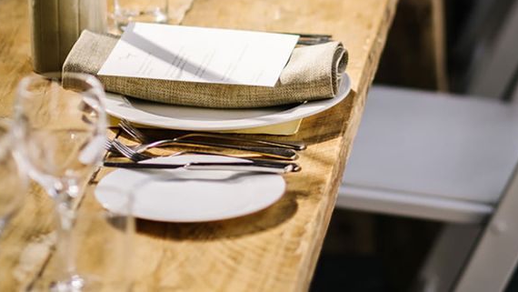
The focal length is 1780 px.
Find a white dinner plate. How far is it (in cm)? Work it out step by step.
Location: (217, 114)
Opposite edges: (110, 114), (348, 94)
Size in the image = √((348 − 110)² + (114 − 94)²) = 239 px
Real size ≈ 23.8 cm
Distance = focal length × real size ÷ size in the image = 1780 × 23.8 ÷ 239 = 177.3 cm
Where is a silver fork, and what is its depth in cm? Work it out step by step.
Location: (146, 156)
Opposite edges: (106, 148), (299, 166)
Size in the image = √((299 − 106)² + (166 − 148)²) = 194 px
Real size ≈ 18.7 cm
Distance = focal length × real size ÷ size in the image = 1780 × 18.7 ÷ 194 = 171.6 cm
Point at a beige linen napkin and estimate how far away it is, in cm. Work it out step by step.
Location: (289, 88)
Opposite edges: (63, 72), (338, 83)
Size in the image = √((338 − 63)² + (83 − 72)²) = 275 px
Real size ≈ 27.7 cm
Distance = focal length × real size ÷ size in the image = 1780 × 27.7 ÷ 275 = 179.3 cm
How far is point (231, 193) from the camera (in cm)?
166.0
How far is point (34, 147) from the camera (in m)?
1.526
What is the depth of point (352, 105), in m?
1.838
